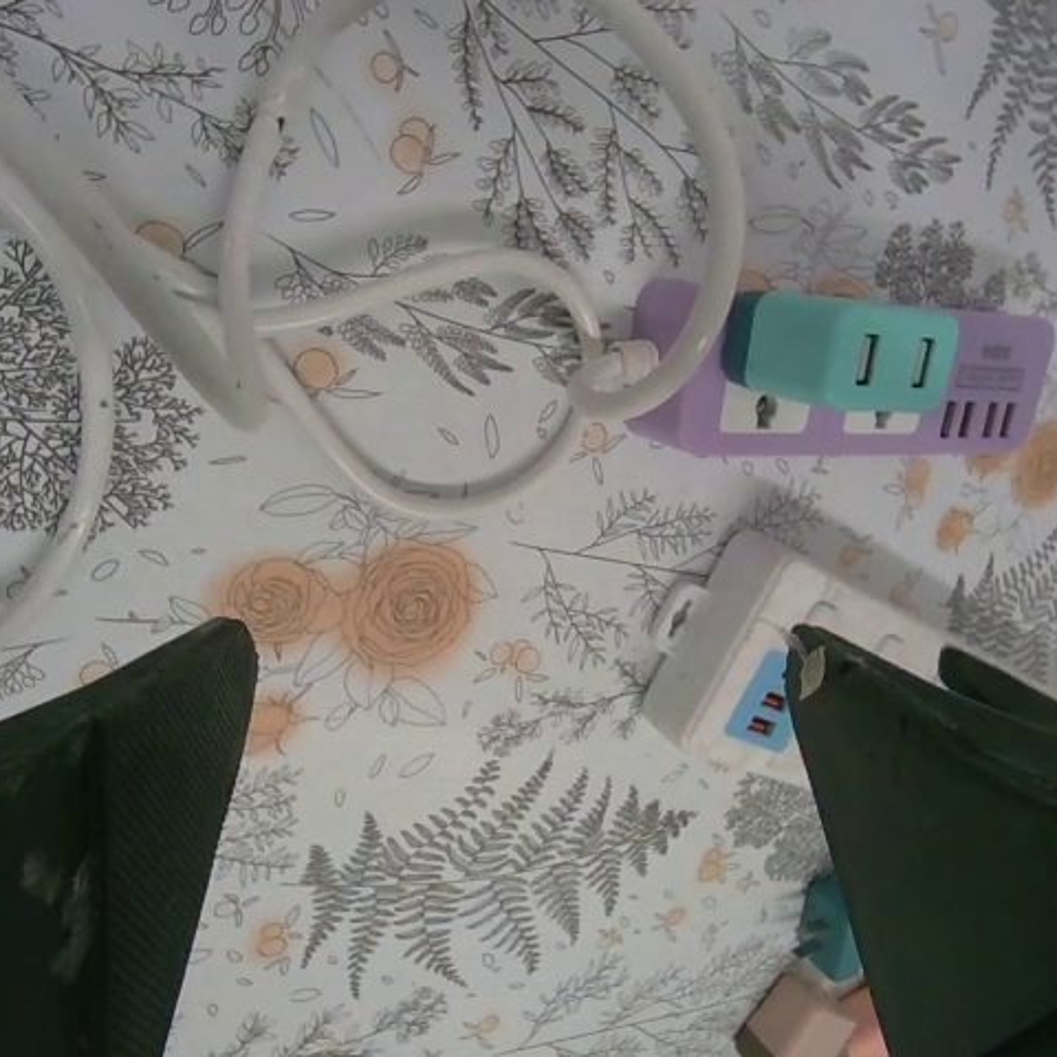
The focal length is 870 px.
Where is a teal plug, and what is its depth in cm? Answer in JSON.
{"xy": [842, 353], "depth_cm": 20.5}
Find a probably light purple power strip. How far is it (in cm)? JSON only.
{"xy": [989, 406], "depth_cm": 30.6}
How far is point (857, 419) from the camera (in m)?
0.276
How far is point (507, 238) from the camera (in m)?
0.240
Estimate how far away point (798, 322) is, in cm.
21.5
